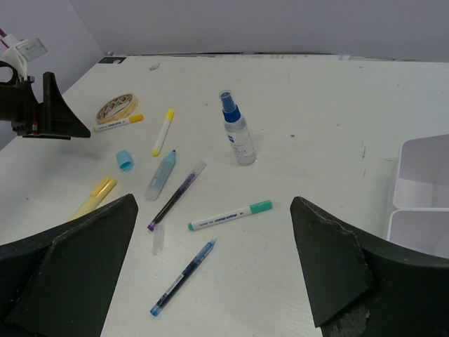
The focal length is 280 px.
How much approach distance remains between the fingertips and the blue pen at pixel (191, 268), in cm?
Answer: 4.6 cm.
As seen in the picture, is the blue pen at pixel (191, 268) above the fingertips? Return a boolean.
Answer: False.
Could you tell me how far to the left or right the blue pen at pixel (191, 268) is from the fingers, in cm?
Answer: Left by 3.7 cm.
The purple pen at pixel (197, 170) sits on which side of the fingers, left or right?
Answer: Left.
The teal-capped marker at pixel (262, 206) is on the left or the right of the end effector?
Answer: Right.
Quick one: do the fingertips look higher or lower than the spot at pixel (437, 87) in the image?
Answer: Lower.
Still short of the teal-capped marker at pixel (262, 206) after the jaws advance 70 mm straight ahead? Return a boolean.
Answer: True
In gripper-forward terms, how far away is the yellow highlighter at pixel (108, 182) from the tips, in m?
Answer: 0.213 m.
